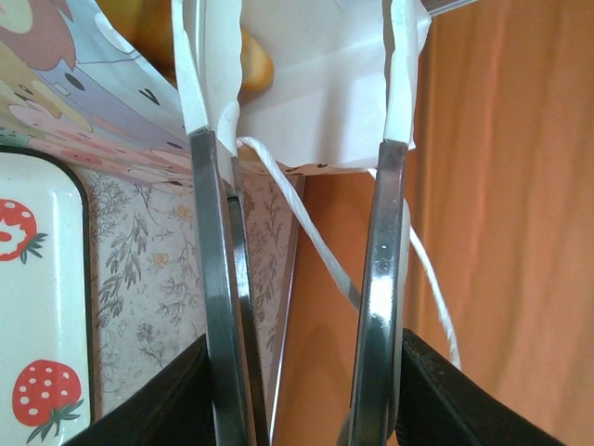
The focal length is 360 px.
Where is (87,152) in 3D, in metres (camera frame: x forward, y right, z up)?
(0.260, -0.153, 0.053)

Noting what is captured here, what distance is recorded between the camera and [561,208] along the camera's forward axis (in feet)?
1.29

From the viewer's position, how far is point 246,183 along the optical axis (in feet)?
1.55

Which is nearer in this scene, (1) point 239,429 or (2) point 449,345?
(1) point 239,429

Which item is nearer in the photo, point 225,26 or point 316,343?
point 225,26

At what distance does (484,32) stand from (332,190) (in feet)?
0.98

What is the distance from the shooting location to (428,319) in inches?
17.76

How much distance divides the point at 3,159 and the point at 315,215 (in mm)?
403

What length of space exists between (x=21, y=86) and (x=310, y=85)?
0.590 ft

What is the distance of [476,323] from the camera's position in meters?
0.42

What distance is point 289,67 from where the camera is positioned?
28.6 cm

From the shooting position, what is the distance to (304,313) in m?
0.55

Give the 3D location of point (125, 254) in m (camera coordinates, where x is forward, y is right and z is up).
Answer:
(0.345, -0.166, -0.027)

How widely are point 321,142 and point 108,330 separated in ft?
0.85

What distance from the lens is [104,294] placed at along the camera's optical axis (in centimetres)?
32.9

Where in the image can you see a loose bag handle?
[316,242]

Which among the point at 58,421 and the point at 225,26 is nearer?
the point at 225,26

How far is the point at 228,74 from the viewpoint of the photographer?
103 millimetres
